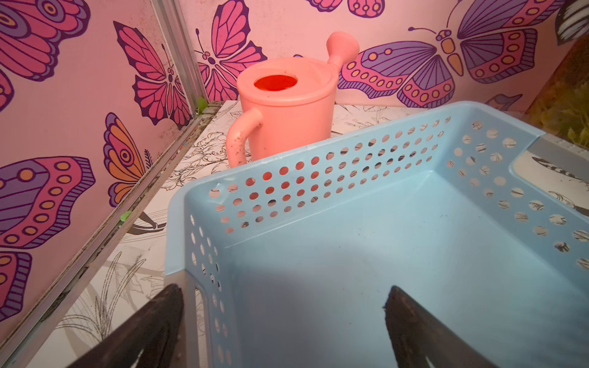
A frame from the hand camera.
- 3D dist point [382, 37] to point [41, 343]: 53.7 cm
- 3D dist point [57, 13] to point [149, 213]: 23.5 cm
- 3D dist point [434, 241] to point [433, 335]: 16.8 cm
